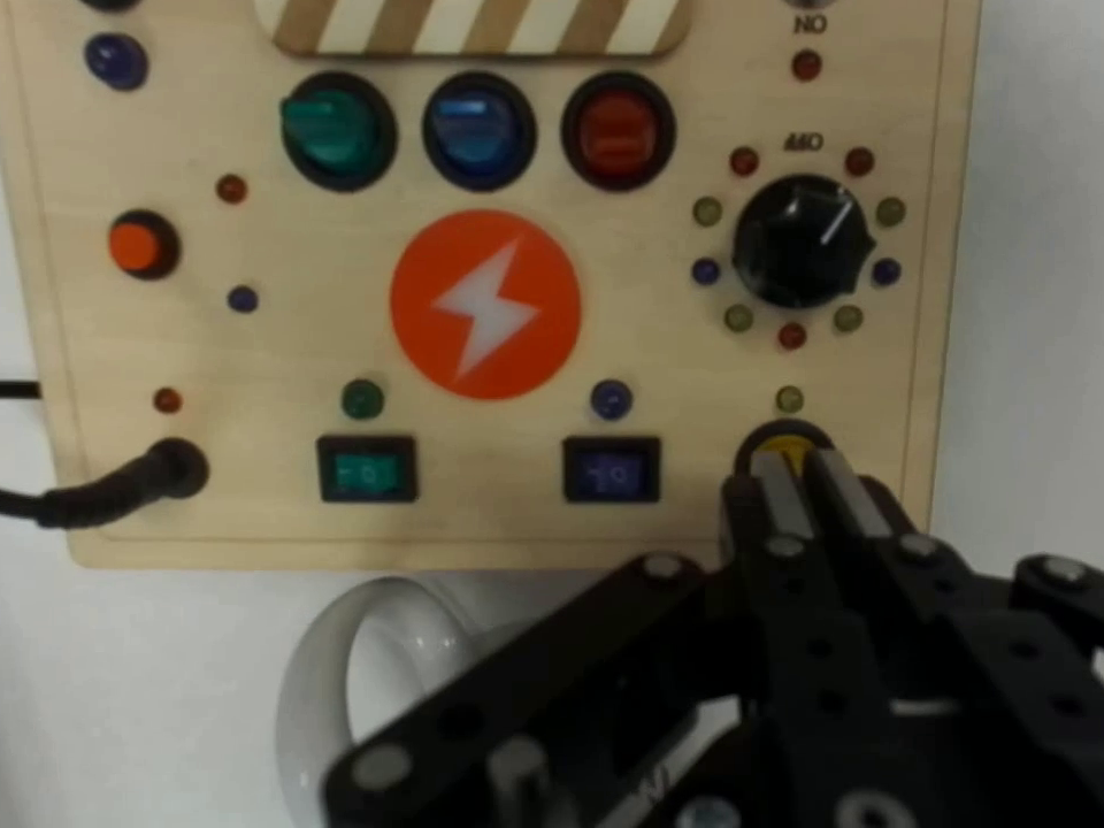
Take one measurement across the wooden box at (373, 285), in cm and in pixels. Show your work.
Real span ≈ 19.7 cm
Edge pixels: (23, 285), (951, 285)
Span in the image = 951 - 23 = 928 px
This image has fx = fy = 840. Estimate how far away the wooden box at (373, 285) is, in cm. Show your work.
Distance from the camera = focal length * real span / span in the image = 840 * 19.7 / 928 = 17.8 cm
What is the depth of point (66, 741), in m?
0.237
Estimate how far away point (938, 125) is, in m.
0.167
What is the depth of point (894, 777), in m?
0.075
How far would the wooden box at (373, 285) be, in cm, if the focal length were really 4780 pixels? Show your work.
Distance from the camera = focal length * real span / span in the image = 4780 * 19.7 / 928 = 101.5 cm
